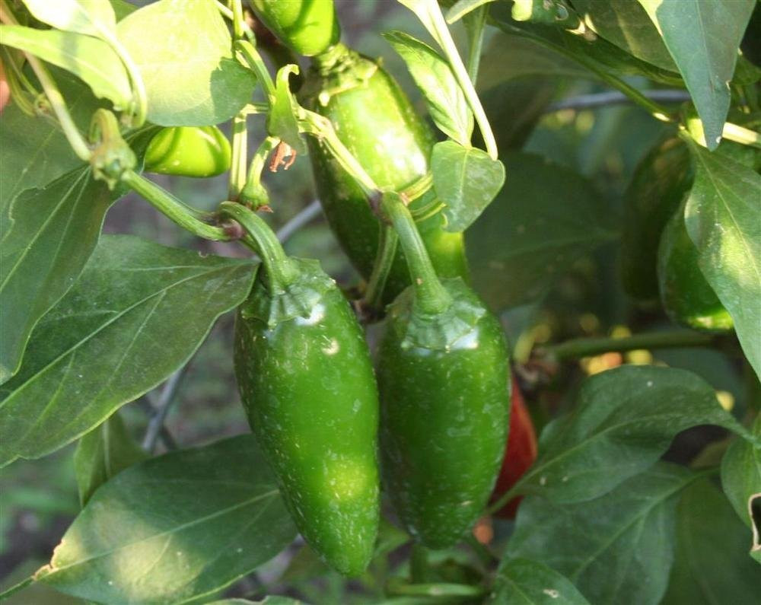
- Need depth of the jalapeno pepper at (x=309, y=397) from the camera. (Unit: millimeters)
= 343
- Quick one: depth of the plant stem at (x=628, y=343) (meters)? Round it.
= 0.49
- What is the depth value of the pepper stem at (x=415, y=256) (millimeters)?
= 346
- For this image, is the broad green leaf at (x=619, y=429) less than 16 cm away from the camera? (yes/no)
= No
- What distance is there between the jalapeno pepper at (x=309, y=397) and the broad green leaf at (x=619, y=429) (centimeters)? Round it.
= 10
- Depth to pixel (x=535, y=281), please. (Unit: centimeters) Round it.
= 51
